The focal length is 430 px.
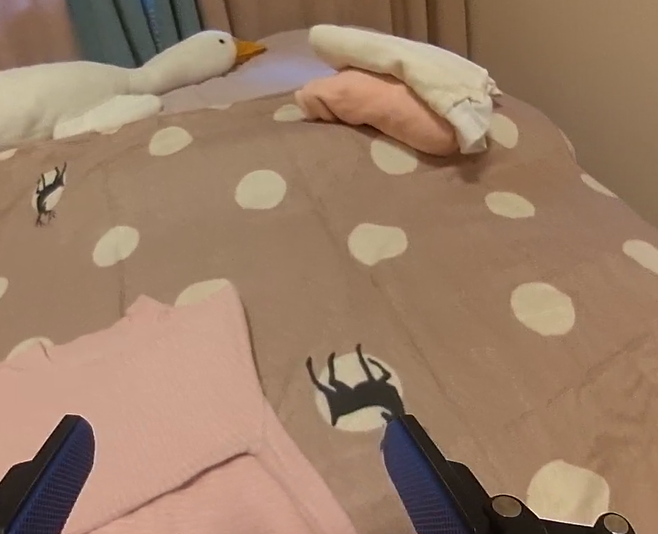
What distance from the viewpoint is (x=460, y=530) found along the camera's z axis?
0.228 feet

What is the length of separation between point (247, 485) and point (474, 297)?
262 mm

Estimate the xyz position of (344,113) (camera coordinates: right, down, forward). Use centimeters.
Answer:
(2.8, -21.5, 57.1)

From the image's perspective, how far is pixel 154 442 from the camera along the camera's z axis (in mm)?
277

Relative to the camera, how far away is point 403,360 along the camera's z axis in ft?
1.11

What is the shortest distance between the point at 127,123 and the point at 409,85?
1.536 feet

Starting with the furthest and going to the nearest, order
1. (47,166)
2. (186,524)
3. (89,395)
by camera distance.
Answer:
(47,166), (89,395), (186,524)

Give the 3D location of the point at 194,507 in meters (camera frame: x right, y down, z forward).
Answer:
(-0.084, 0.160, 0.239)

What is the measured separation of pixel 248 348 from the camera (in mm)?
345

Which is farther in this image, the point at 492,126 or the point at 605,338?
the point at 492,126

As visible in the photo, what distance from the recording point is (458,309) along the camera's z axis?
14.92 inches

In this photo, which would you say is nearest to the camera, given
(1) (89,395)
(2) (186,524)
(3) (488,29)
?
(2) (186,524)

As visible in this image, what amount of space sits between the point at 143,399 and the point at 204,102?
621 millimetres

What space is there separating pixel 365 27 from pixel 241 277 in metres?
1.05

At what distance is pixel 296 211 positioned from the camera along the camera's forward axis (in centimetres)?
51.6

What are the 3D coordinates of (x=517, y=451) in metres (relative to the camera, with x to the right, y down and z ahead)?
(0.141, 0.125, 0.263)

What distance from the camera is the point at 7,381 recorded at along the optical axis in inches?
12.74

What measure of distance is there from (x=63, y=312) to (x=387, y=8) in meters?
1.32

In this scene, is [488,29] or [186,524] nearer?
[186,524]

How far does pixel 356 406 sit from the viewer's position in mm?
304

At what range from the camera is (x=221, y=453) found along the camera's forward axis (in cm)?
27.2

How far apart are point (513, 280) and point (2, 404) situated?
1.695 feet

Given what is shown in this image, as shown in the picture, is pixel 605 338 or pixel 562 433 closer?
pixel 562 433
